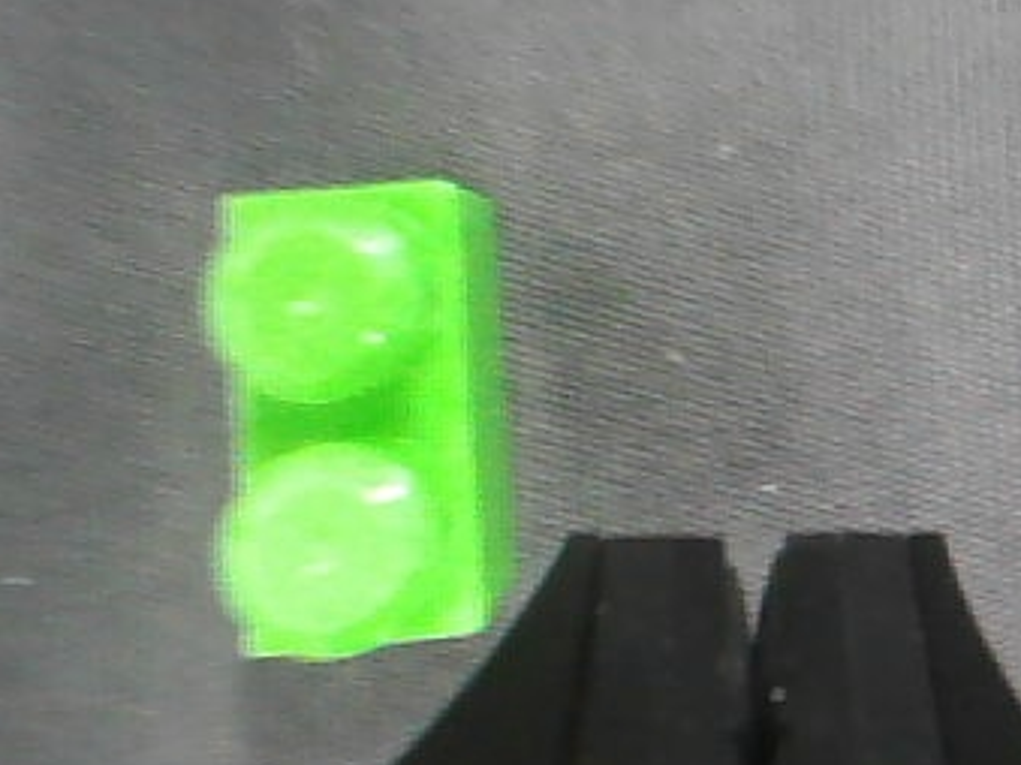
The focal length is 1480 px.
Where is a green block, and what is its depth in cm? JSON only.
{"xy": [350, 293], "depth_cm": 19.8}
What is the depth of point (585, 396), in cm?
24.0
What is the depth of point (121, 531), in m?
0.239
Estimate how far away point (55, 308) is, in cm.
24.3
